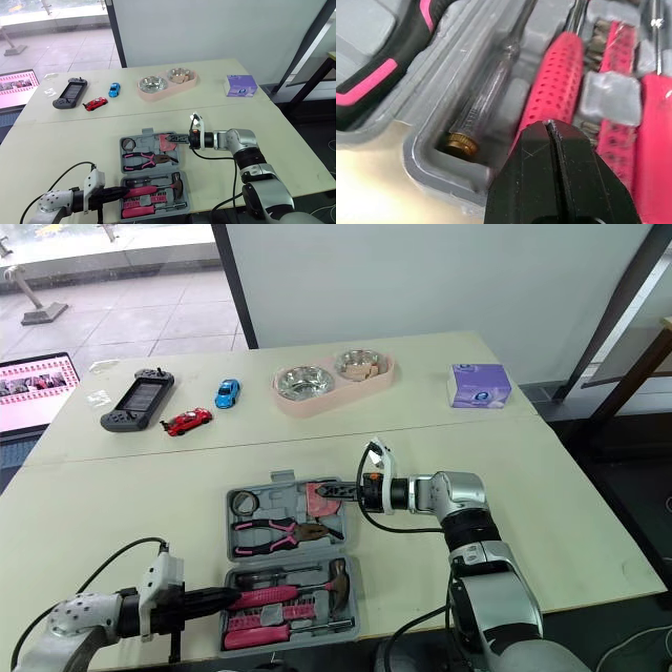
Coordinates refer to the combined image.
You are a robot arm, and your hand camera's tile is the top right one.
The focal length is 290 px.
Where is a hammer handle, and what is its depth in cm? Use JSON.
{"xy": [556, 90], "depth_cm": 13.5}
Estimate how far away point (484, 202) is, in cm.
9.7
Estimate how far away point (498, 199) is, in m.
0.064
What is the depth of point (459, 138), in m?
0.114
